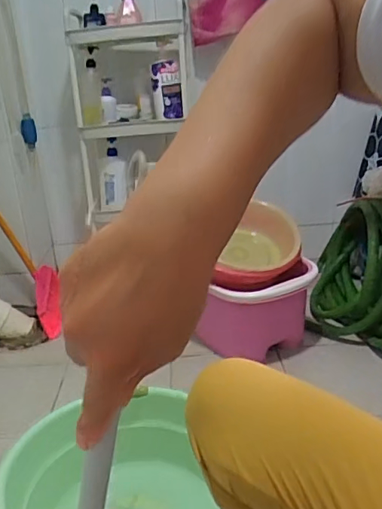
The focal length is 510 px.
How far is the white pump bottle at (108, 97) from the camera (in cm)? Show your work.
Edges: (106, 77), (111, 122)
Real span ≈ 14.1 cm
Span in pixels = sqrt((111 - 106)^2 + (122 - 77)^2) = 45 px
Depth = focal length * real span / span in pixels = 510 * 14.1 / 45 = 159.8 cm
